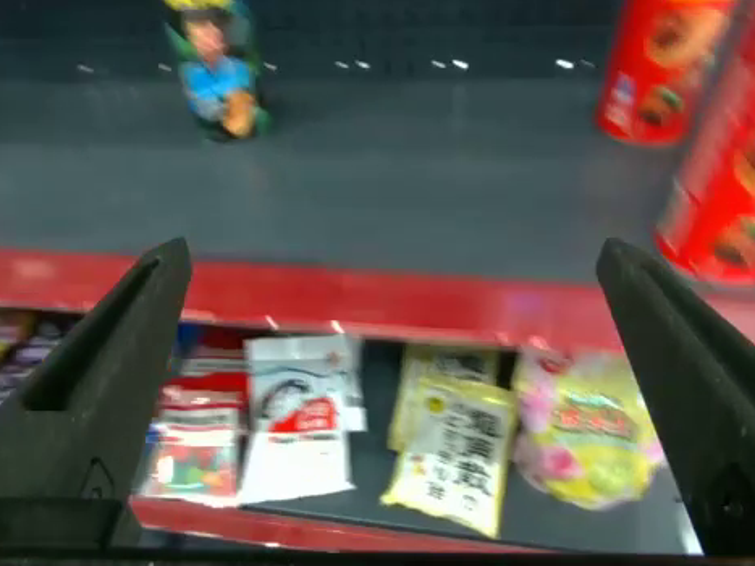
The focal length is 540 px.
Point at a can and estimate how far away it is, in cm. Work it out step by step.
Position in the image: (673, 25)
Opposite edges: (616, 44), (707, 69)
Apparent span = √((707 - 616)² + (69 - 44)²) = 94 px
Real span ≈ 6.3 cm
Distance = focal length × real span / apparent span = 540 × 6.3 / 94 = 36.2 cm
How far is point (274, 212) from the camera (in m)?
0.37
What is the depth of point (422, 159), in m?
0.42
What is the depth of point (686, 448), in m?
0.09
